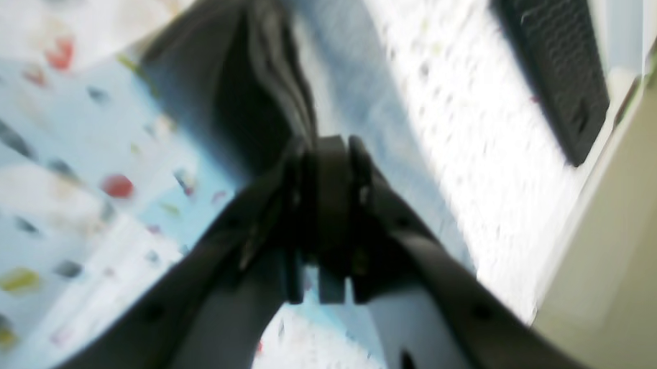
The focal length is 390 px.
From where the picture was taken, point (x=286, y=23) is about 0.220 m away.
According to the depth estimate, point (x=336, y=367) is 0.350 m from the camera.
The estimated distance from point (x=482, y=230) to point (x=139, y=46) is 0.430 m.
